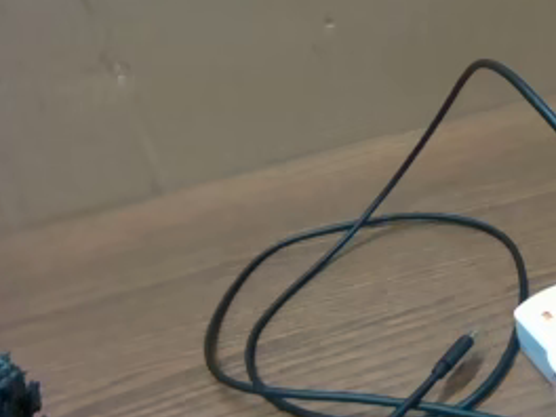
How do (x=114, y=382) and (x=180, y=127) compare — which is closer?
(x=114, y=382)

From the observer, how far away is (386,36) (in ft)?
1.946

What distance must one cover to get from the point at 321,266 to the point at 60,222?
31.2 cm

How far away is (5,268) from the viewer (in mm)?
627

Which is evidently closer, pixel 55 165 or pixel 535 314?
pixel 535 314

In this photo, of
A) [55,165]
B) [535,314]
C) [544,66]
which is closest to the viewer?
[535,314]

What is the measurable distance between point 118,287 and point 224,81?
0.667 ft

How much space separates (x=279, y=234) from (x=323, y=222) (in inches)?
1.38

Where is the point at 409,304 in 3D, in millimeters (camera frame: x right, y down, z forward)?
(80, 58, 411)

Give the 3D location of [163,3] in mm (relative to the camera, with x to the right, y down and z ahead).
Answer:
(-97, -176, 593)

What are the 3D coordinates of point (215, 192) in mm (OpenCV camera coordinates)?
(-54, -15, 632)

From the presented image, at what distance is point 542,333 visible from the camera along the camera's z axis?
319mm

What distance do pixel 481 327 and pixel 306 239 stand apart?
0.173m

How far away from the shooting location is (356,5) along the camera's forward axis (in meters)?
0.582

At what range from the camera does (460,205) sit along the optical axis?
48.7 centimetres

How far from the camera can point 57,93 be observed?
635 mm

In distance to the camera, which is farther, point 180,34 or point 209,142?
point 209,142

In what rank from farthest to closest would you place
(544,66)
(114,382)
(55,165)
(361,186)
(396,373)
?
1. (55,165)
2. (544,66)
3. (361,186)
4. (114,382)
5. (396,373)

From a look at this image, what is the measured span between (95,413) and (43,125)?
320mm

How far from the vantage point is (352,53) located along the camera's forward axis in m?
0.602

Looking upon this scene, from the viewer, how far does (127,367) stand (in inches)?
17.64

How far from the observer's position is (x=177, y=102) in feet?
2.074

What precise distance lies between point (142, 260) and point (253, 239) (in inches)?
3.64
